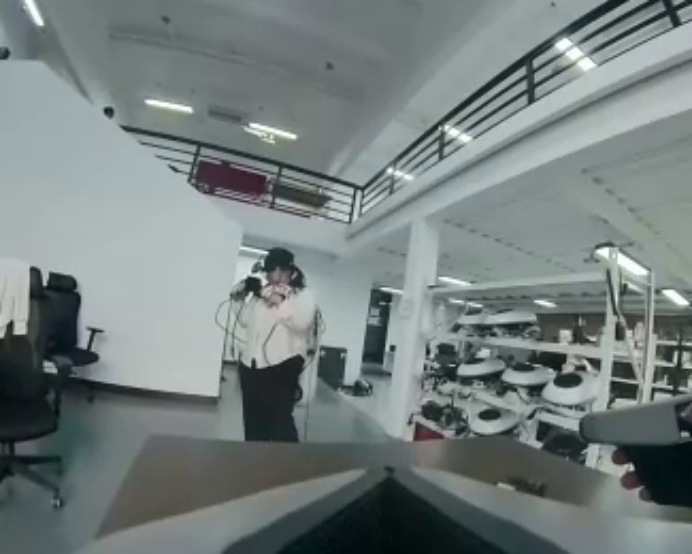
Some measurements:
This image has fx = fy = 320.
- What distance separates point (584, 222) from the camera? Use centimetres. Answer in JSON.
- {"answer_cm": 292.0}
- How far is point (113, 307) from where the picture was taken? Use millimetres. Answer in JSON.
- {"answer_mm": 3018}
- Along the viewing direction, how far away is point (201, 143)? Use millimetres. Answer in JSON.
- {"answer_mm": 4925}
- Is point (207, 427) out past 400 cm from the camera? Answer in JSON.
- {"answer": false}
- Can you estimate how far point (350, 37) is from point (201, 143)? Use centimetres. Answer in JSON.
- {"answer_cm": 294.2}
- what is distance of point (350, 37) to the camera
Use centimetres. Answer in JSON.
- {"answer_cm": 471.8}
